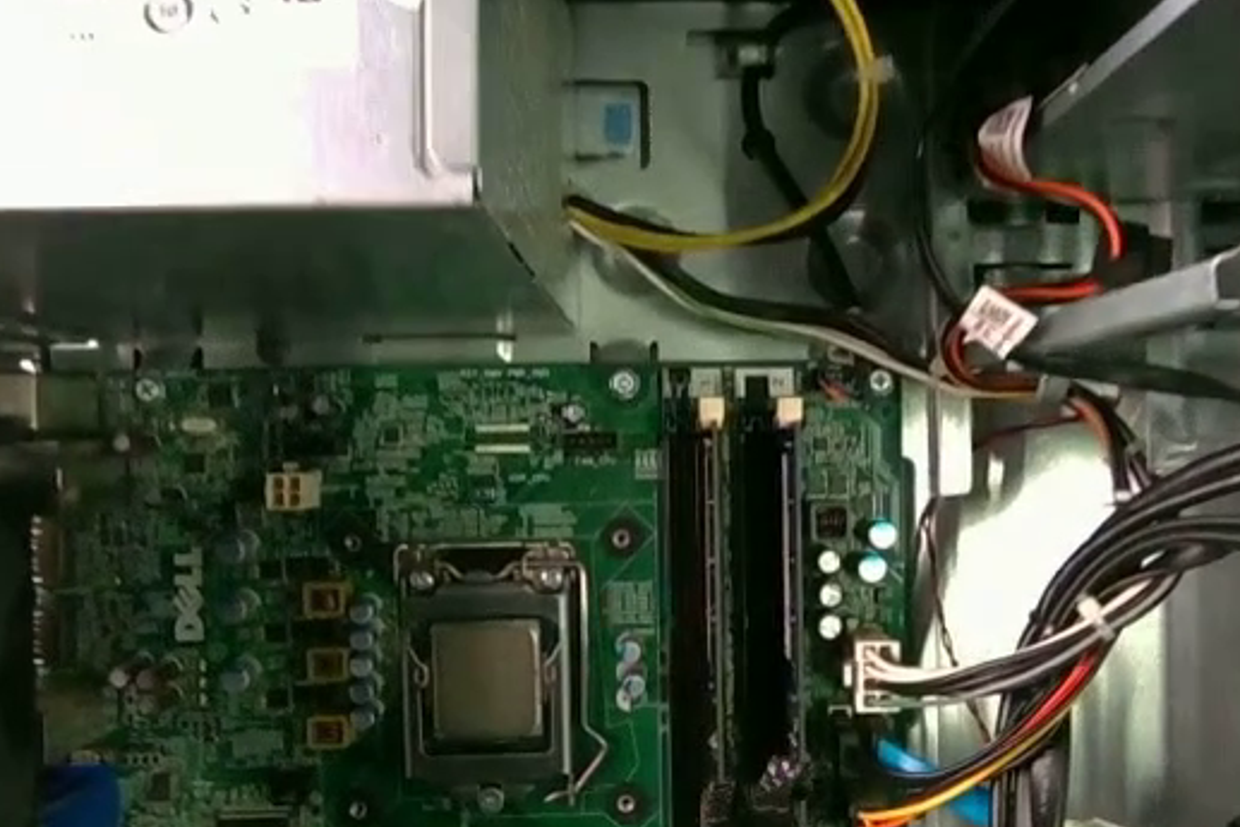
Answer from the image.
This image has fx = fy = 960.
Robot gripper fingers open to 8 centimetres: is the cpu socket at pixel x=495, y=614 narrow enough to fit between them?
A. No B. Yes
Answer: B
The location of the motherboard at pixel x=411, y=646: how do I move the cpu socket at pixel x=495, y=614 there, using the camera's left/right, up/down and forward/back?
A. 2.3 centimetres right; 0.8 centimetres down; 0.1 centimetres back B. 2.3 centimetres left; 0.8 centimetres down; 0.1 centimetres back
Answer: B
